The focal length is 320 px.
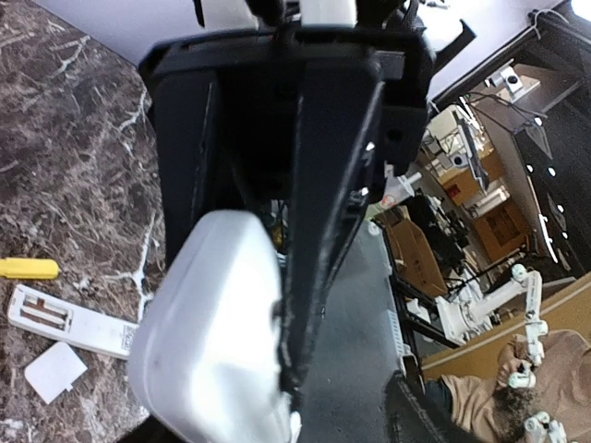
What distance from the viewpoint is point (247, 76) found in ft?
0.28

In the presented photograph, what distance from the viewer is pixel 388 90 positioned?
0.296ft

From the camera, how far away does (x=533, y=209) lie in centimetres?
456.8

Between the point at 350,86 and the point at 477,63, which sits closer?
the point at 350,86

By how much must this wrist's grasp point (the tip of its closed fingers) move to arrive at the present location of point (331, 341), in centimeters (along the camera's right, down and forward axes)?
(7.1, 14.8, 41.5)

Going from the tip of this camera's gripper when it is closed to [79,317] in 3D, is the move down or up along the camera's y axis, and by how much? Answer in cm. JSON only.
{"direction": "down", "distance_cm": 3.3}

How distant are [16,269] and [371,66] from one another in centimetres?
32.2

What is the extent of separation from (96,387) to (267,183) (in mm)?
265

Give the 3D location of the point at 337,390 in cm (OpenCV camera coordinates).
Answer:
(7.9, 26.7, 45.2)

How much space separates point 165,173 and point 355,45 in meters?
0.07

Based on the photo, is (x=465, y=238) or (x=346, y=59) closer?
(x=346, y=59)

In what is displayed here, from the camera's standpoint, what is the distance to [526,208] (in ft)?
15.30

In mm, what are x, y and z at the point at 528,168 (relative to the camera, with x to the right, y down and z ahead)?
(4658, -1046, 4843)

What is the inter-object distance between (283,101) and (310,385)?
16.91 inches

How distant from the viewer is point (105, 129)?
1.328ft

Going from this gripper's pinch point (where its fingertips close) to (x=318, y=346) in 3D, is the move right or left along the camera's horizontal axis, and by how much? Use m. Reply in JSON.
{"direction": "right", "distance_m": 0.046}

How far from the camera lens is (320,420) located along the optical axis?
0.39 m

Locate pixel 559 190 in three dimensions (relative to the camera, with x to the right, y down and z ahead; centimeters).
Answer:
(480.9, -56.7, 416.1)

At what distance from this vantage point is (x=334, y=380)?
18.18 inches

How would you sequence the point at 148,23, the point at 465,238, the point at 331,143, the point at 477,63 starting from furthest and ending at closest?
the point at 465,238 > the point at 477,63 > the point at 148,23 > the point at 331,143

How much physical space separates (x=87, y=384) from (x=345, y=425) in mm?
374

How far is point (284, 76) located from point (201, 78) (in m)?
0.03

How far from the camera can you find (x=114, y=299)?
298mm

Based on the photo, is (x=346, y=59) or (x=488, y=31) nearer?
(x=346, y=59)

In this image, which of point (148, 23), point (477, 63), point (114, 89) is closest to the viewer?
point (114, 89)

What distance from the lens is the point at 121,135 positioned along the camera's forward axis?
0.42 metres

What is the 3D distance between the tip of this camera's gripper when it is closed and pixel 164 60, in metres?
0.12
